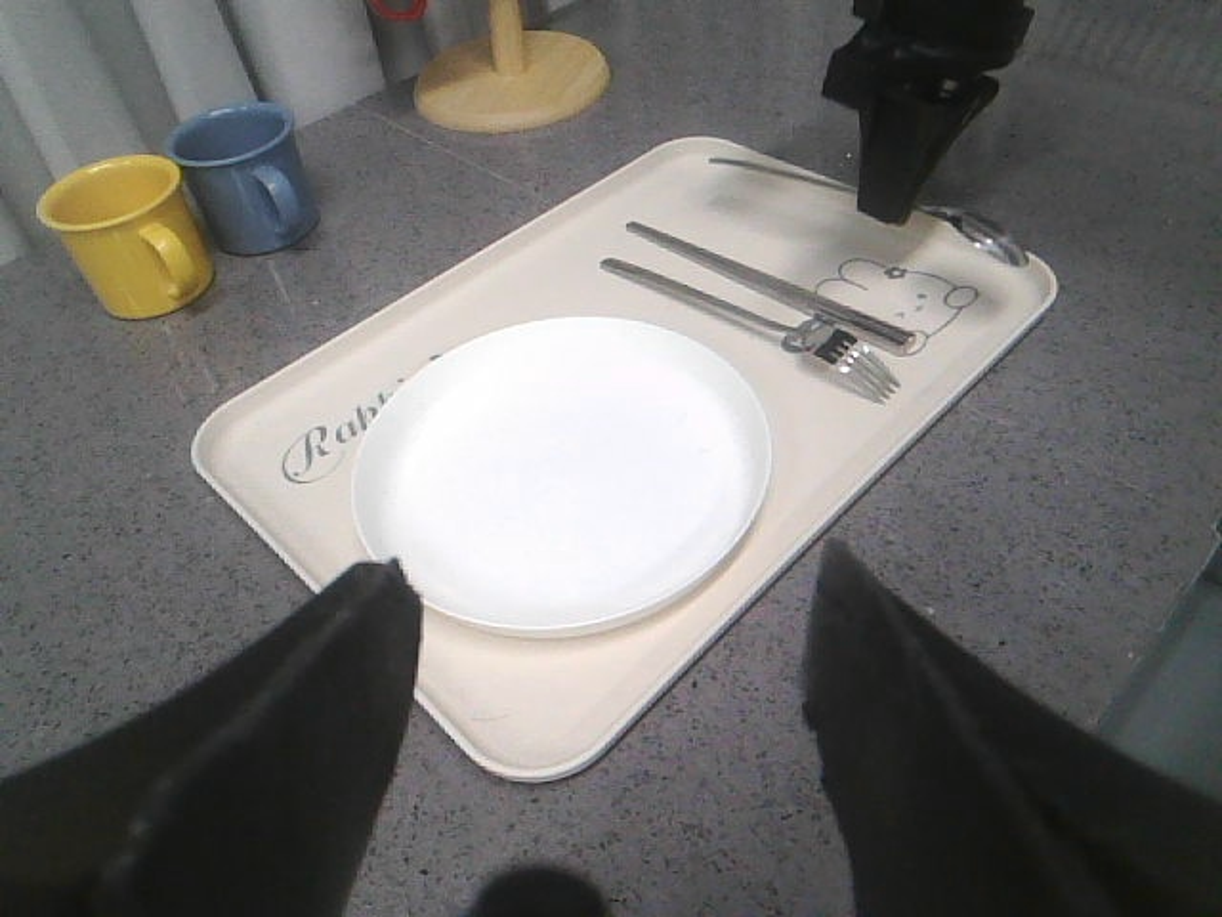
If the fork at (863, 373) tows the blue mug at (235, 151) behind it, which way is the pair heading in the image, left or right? right
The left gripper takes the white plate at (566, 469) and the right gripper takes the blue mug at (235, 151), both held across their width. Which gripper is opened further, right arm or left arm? left arm
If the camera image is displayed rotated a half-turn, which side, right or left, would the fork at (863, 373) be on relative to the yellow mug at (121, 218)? left
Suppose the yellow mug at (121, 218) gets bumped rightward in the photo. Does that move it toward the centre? yes
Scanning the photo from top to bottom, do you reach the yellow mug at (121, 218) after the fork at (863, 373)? no
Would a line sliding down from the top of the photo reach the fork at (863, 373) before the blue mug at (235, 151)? no
